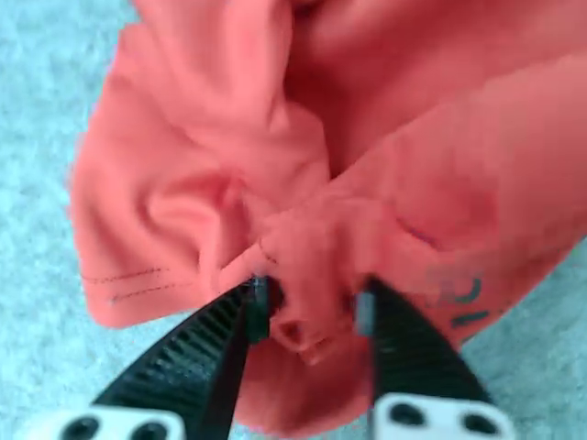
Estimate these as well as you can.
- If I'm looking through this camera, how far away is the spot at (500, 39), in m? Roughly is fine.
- About 0.13 m from the camera.
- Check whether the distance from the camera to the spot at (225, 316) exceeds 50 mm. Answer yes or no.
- Yes
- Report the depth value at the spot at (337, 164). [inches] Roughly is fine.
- The camera is 5 in from the spot at (337, 164).
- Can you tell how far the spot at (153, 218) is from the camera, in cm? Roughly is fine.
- Depth: 14 cm.
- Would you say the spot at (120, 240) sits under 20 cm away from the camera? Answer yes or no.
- Yes
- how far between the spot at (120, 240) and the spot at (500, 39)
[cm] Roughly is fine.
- About 14 cm.
